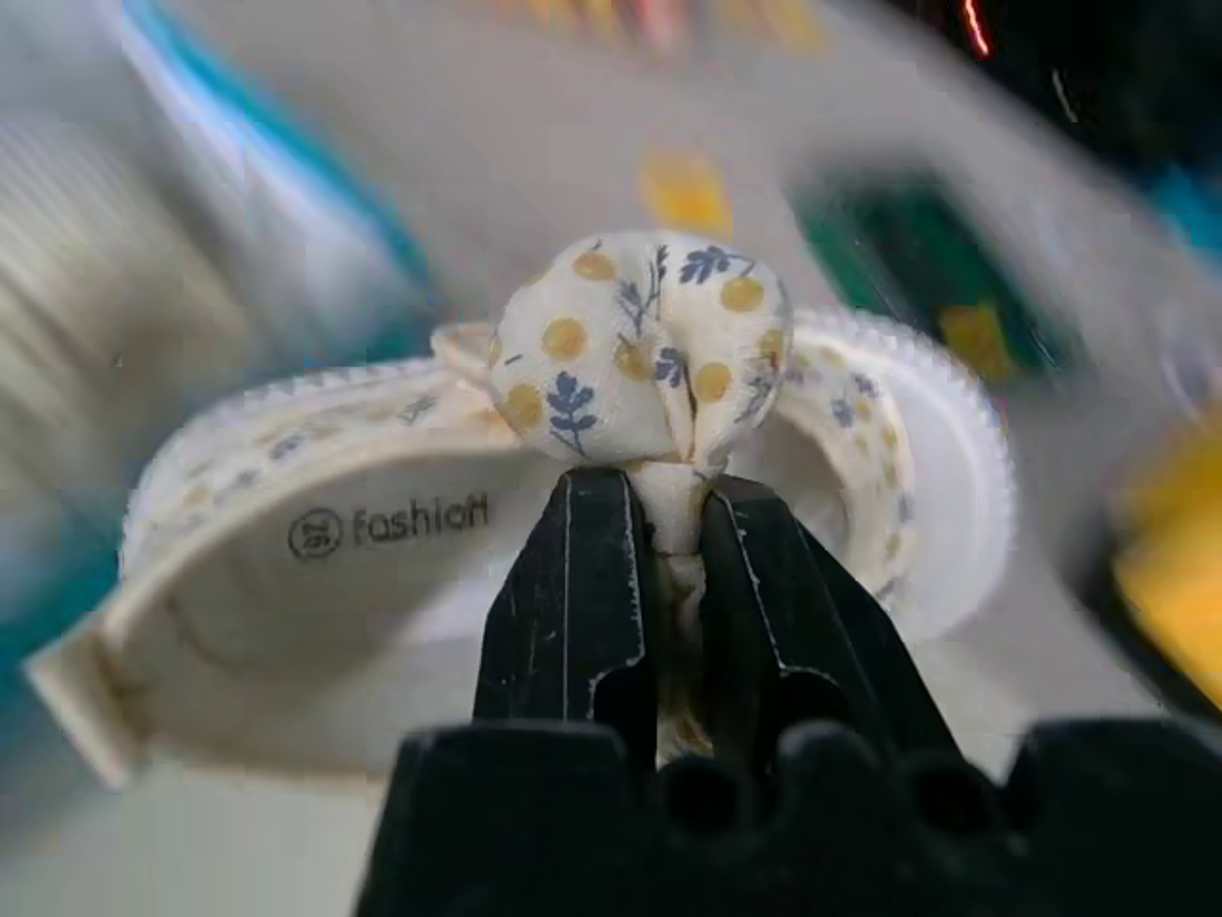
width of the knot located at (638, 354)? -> about 0.04 m
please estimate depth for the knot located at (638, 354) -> about 0.09 m
